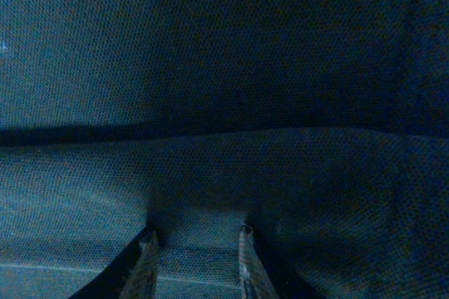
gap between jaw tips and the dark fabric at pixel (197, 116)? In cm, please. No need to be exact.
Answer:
About 5 cm.
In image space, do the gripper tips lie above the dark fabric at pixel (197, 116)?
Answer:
No.
